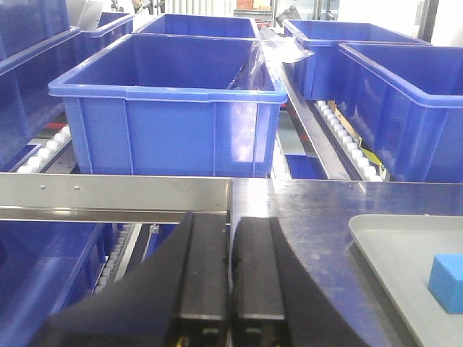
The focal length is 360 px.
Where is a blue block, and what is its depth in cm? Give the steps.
Position in the image: (447, 283)
Endpoints: (445, 254), (445, 310)
Apparent size = 310 - 254 = 56 px
Actual size ≈ 4.6 cm
Depth = focal length · actual size / apparent size = 360 · 4.6 / 56 = 29.6 cm
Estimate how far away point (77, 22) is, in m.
1.195
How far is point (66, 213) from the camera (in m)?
0.617
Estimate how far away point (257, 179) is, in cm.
55.2
